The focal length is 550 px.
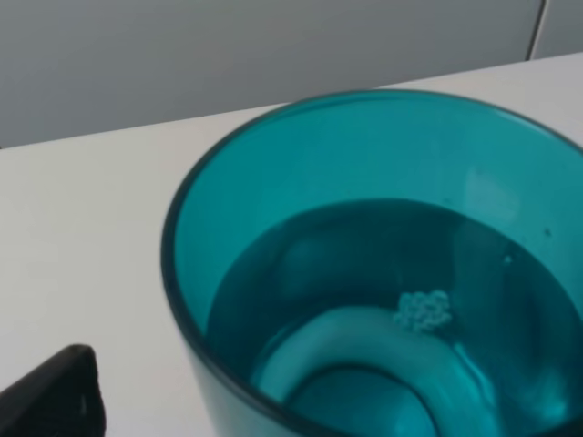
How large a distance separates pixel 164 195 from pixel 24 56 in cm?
19.2

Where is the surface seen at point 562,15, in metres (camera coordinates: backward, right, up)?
(-0.422, 0.208, 0.157)

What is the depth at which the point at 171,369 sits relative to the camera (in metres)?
0.18

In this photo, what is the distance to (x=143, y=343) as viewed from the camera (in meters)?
0.18

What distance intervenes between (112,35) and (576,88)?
0.911 ft

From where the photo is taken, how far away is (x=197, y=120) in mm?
273

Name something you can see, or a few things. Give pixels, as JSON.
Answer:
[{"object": "teal cup", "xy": [227, 181]}]

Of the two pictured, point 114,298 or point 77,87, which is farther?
point 77,87

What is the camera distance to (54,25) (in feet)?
1.14

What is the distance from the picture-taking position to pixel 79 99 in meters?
0.39

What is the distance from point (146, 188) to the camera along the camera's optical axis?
0.24m

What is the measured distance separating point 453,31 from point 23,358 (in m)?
0.36

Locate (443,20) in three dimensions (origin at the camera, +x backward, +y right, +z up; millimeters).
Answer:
(-404, 112, 147)

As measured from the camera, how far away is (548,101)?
0.28m

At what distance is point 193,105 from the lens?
0.41 meters

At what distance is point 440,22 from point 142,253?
300mm

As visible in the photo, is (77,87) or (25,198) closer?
(25,198)
